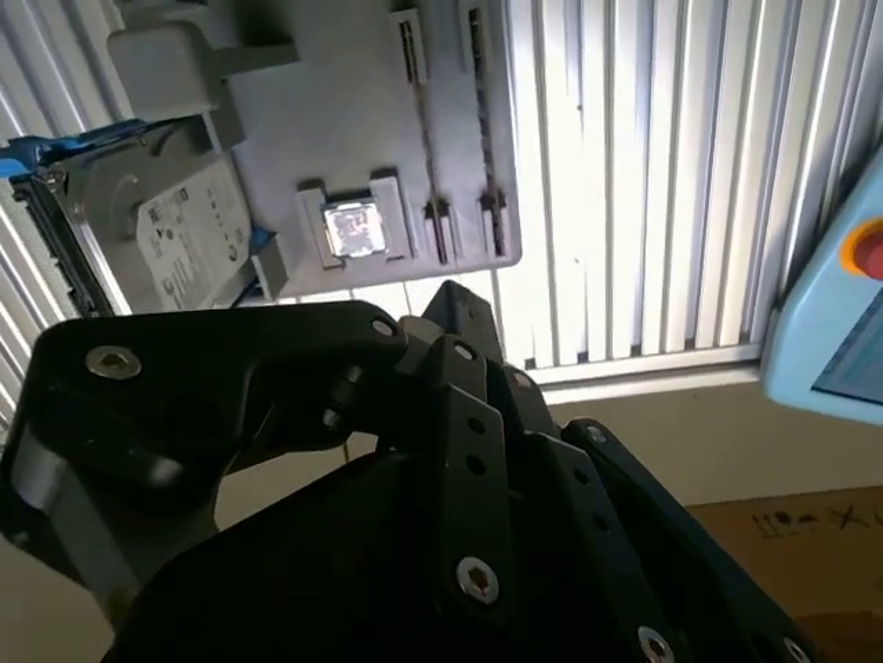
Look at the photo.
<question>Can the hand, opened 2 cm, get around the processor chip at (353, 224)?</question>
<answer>no</answer>
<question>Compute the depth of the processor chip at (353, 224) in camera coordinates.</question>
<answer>13.5 in from the camera.</answer>
